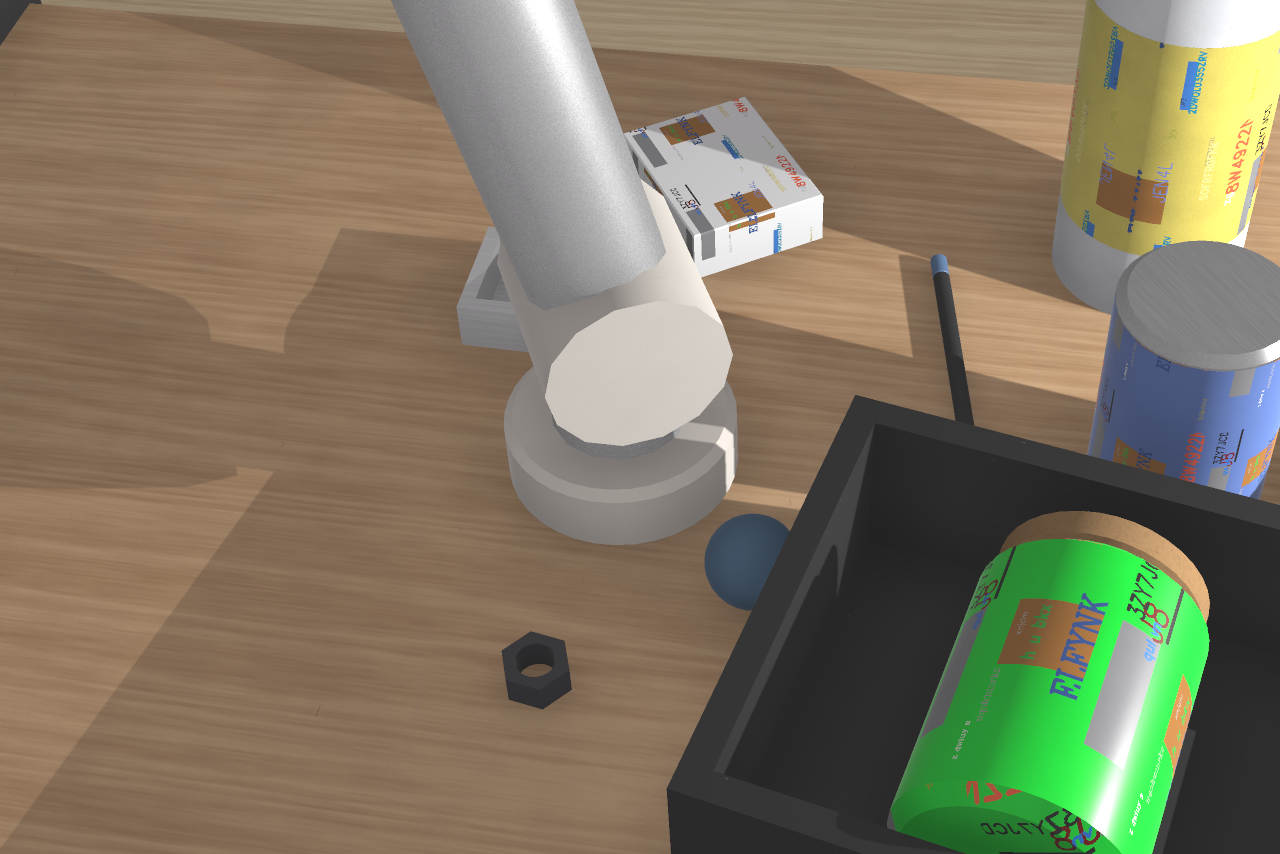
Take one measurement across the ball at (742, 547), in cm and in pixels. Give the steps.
Physical size ≈ 3.7 cm
Opposite edges: (720, 596), (759, 514)
Size in pixels = √((759 − 720)² + (596 − 514)²) = 91 px
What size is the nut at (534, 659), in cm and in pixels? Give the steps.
Physical size ≈ 3.2 cm
Opposite edges: (530, 631), (543, 708)
Size in pixels = √((543 − 530)² + (708 − 631)²) = 78 px
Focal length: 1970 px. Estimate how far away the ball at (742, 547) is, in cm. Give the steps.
Depth = focal length × physical size / size in pixels = 1970 × 3.7 / 91 = 80.1 cm
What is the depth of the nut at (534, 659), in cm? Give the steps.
Depth = focal length × physical size / size in pixels = 1970 × 3.2 / 78 = 80.8 cm
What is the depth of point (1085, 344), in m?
0.916
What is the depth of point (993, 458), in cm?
77.2
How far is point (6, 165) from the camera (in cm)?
104.6
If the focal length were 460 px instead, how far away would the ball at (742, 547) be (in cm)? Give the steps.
Depth = focal length × physical size / size in pixels = 460 × 3.7 / 91 = 18.7 cm
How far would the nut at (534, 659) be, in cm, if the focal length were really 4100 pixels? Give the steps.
Depth = focal length × physical size / size in pixels = 4100 × 3.2 / 78 = 168.2 cm
